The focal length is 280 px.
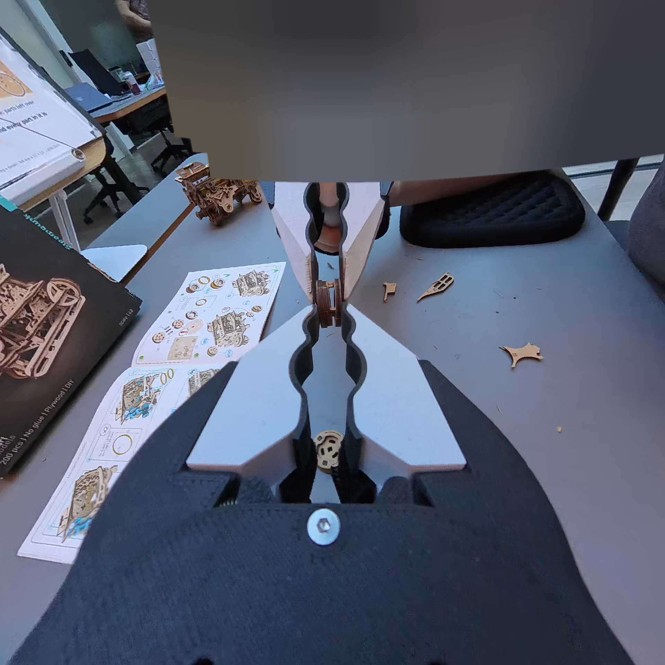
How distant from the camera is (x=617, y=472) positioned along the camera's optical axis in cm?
16.0

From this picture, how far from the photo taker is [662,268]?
8.50 inches

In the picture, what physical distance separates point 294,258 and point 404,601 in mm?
145

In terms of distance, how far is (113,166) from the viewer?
1975 millimetres

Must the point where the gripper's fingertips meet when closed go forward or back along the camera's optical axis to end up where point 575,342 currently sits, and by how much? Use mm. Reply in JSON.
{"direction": "forward", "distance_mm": 61}

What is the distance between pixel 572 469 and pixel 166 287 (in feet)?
1.453

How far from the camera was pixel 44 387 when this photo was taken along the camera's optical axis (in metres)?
0.255

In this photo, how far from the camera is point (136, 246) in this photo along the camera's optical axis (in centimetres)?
46.2

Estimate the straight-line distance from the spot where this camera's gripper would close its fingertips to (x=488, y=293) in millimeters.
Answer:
182

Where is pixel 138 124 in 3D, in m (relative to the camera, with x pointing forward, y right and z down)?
(1.850, -1.290, -1.381)

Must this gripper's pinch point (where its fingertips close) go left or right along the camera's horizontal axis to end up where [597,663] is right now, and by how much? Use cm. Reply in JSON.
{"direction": "right", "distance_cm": 3.7}

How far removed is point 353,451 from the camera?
0.075m

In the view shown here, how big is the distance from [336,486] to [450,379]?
0.114 metres

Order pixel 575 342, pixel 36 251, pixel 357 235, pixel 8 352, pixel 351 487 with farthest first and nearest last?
pixel 36 251
pixel 8 352
pixel 575 342
pixel 351 487
pixel 357 235

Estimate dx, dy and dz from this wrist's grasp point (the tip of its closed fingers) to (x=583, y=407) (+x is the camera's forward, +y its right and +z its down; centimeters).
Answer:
(3.2, 16.6, 6.4)

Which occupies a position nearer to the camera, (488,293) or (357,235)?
(357,235)

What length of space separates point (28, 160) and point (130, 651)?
46.9cm

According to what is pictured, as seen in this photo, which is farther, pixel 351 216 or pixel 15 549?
pixel 15 549

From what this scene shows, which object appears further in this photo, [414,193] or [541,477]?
[414,193]

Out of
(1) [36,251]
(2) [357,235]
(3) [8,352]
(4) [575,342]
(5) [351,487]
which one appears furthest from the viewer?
(1) [36,251]

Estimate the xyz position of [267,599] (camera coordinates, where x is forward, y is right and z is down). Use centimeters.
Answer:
(4.2, -1.0, 4.0)

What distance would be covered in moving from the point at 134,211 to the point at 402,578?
28.91 inches

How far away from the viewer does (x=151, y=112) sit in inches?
77.07

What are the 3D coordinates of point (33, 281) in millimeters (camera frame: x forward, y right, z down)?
(257, -276, -47)

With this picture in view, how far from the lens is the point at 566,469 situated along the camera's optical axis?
166 mm

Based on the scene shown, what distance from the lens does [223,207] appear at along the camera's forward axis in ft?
1.433

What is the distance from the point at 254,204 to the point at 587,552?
1.789ft
